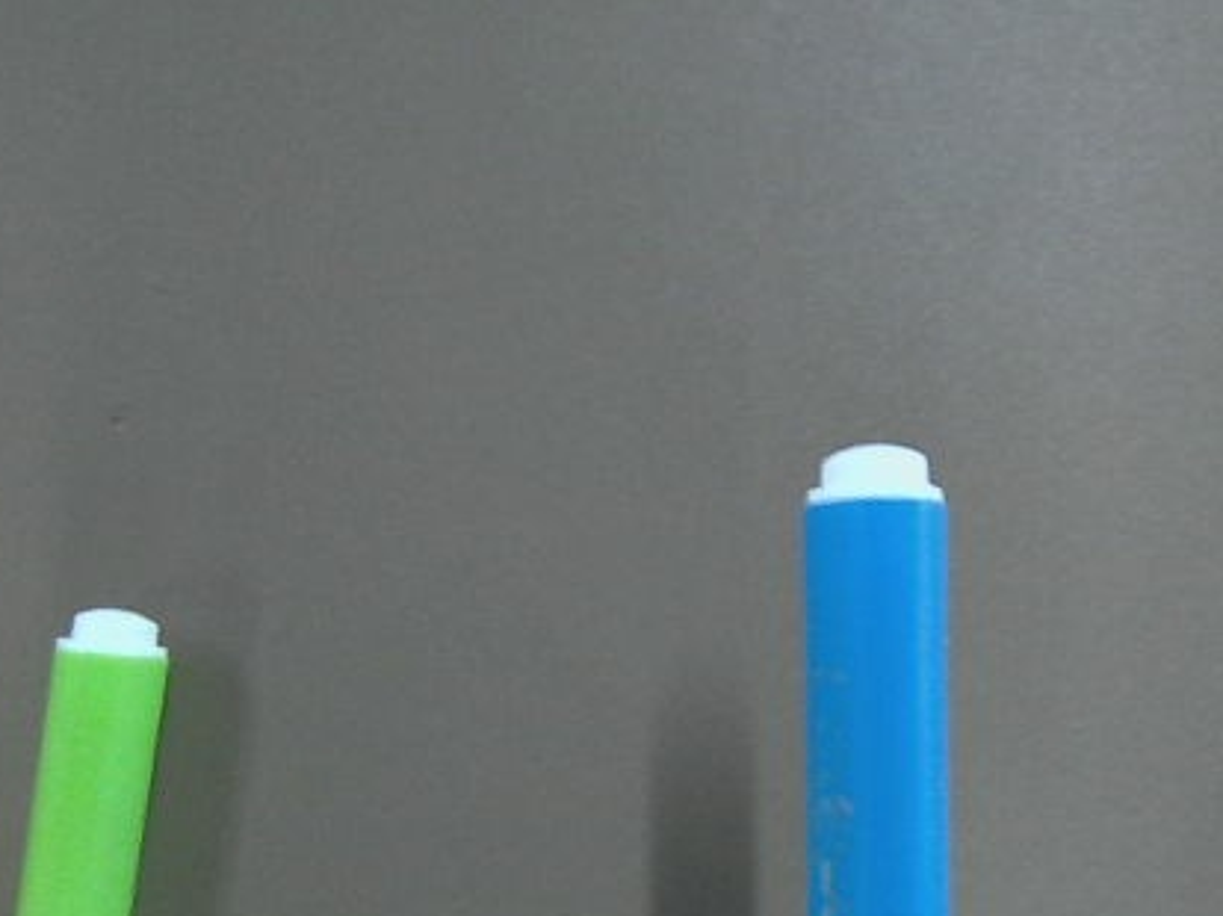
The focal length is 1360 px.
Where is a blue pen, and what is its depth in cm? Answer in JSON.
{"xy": [872, 512], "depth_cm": 13.7}
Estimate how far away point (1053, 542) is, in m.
0.207
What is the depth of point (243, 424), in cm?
20.3
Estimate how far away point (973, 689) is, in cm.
20.4
